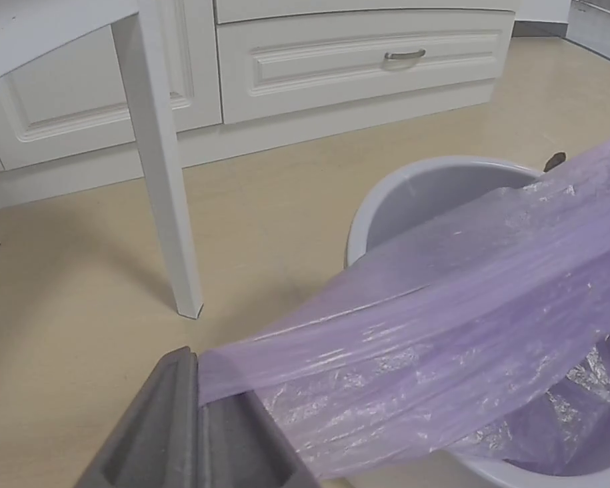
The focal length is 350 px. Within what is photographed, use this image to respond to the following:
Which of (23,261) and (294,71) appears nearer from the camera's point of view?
(23,261)

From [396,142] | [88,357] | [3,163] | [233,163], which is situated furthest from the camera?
[396,142]

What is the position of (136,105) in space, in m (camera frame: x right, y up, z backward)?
(-0.116, 0.098, -0.210)

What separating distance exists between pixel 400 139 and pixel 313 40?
302 millimetres

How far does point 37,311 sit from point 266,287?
0.314m

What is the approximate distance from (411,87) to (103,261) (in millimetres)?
717

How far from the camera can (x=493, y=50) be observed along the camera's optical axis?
31.12 inches

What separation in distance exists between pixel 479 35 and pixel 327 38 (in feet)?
1.444

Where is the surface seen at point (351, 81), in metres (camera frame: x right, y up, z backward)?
(0.105, 0.311, -0.650)

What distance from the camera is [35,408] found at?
298mm

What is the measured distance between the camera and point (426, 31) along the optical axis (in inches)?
25.57

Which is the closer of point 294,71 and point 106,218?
point 106,218

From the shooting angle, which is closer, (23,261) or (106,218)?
(23,261)

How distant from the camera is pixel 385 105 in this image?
74.9 cm

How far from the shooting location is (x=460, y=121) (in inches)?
32.90

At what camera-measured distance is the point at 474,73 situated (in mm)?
809

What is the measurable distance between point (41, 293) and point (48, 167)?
0.774 ft

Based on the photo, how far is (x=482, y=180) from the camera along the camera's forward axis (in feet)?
0.888

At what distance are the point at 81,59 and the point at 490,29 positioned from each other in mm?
902

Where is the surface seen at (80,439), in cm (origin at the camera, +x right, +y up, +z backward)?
(-21.5, -21.8, -29.4)

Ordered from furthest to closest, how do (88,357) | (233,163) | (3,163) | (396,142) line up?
(396,142) > (233,163) > (3,163) > (88,357)

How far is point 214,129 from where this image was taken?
1.929 feet

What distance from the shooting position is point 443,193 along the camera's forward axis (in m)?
0.269
